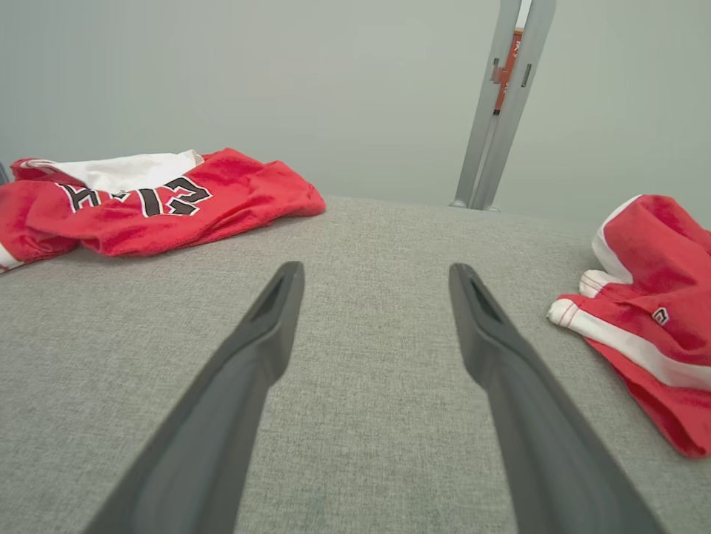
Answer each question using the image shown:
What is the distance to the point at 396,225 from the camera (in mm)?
360

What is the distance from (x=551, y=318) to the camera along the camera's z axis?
251mm

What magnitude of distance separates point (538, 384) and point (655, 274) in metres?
0.25

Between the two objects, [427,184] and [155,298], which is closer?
[155,298]

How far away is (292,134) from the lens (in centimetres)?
67.5

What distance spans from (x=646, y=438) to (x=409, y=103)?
1.916 feet

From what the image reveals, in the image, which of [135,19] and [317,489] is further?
[135,19]

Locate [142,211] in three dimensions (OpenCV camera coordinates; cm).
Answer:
(-19.4, -5.0, 32.8)

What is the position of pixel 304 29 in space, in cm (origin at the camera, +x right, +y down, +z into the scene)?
(-8.4, -38.9, 57.4)

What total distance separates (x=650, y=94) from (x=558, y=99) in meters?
0.15

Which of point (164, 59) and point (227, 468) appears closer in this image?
point (227, 468)

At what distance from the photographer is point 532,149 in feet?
2.12

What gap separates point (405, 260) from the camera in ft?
1.00

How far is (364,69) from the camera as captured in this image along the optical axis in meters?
0.60

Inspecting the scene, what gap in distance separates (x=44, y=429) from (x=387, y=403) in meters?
0.17

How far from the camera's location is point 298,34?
1.898 feet

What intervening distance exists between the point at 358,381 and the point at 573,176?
659 mm

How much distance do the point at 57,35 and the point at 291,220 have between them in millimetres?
632

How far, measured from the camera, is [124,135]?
0.69 metres

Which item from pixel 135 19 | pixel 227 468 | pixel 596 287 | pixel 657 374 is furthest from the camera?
pixel 135 19

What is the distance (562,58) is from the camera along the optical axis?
0.56 metres

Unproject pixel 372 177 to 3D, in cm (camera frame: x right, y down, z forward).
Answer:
(3.3, -17.8, 71.3)

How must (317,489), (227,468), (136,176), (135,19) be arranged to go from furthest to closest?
(135,19) > (136,176) > (317,489) > (227,468)
